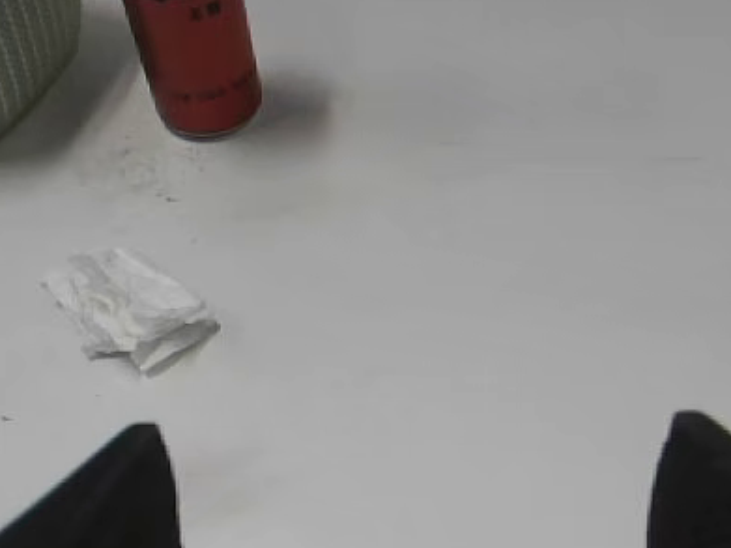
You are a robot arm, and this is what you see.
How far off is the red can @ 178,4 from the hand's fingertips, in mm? 336
